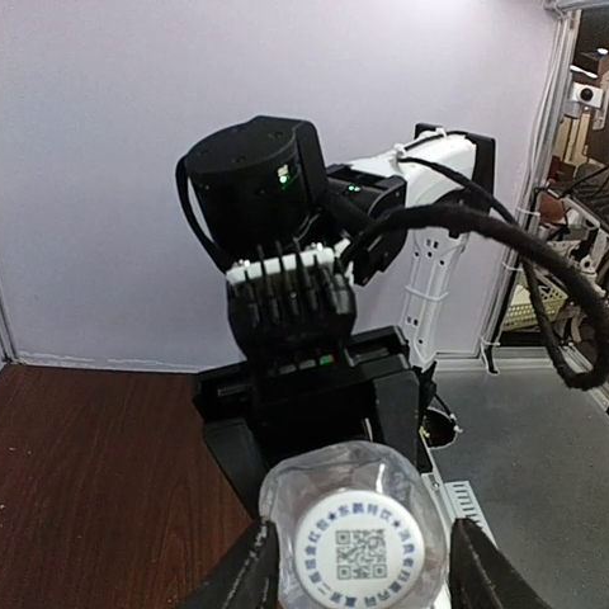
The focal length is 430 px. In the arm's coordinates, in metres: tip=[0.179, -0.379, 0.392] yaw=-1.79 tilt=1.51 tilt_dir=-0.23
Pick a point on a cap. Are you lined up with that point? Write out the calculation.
Cap: at (360, 550)
Going straight down, the gripper lands at: (364, 538)
Offset right in the image: about -0.002 m
Offset up in the image: about -0.007 m
Image right, in the arm's axes = (cos(yaw), sin(yaw)) = (cos(-1.79), sin(-1.79)) = (-0.217, -0.976)
Image up, in the arm's axes = (-sin(yaw), cos(yaw)) = (0.976, -0.217)
Move = offset right * image right + offset up * image up = -0.002 * (-0.217, -0.976) + (-0.007) * (0.976, -0.217) = (-0.006, 0.003) m
Target = tip + move = (0.179, -0.379) + (-0.006, 0.003) = (0.173, -0.376) m
Length of the move = sqrt((-0.006)^2 + 0.003^2) = 0.007 m
Lined up (within 0.02 m)? 0.007 < 0.02, so yes
